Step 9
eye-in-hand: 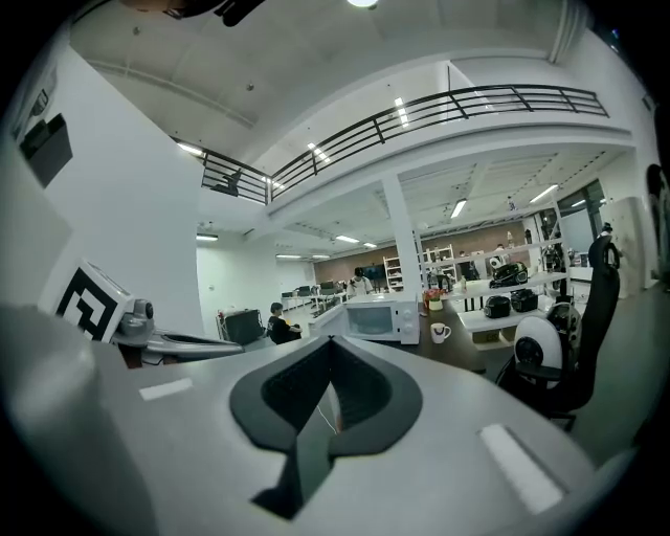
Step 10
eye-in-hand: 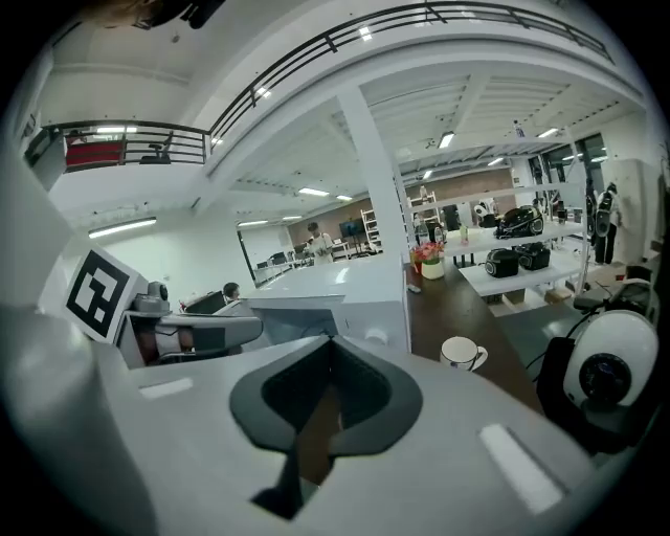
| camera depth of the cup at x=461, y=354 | 0.2 meters |
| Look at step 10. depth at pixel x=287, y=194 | 3.7 meters |
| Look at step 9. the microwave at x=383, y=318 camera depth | 0.9 meters |
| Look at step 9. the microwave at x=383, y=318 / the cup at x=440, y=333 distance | 0.3 meters |
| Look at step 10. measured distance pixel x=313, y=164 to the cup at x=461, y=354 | 3.5 meters |
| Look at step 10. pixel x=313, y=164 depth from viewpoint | 2.9 meters |
